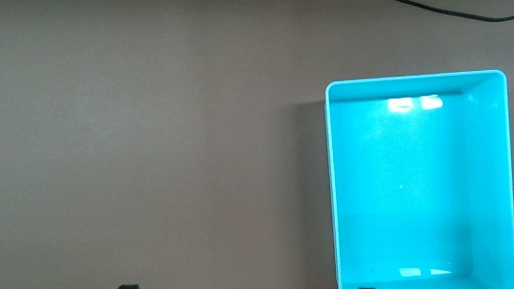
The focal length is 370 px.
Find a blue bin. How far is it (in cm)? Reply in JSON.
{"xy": [421, 164], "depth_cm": 58.9}
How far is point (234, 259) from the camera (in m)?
0.597
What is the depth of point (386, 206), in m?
0.591
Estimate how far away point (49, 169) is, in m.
0.603
